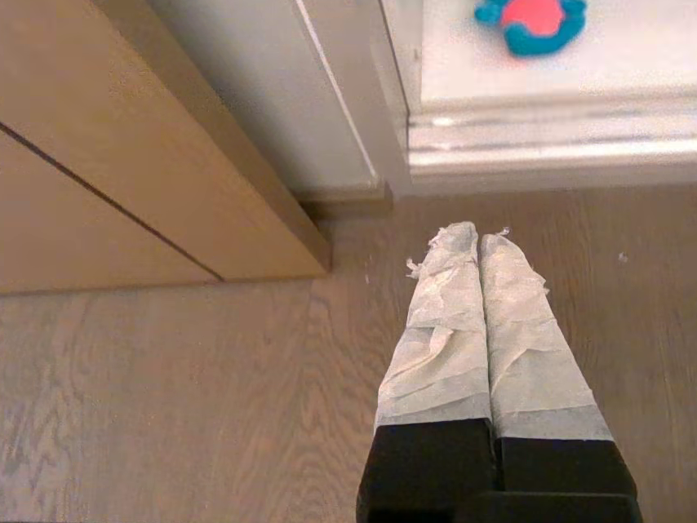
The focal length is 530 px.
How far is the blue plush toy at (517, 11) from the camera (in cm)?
70.5
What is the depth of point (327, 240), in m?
0.759
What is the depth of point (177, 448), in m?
0.684
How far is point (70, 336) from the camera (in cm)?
76.0
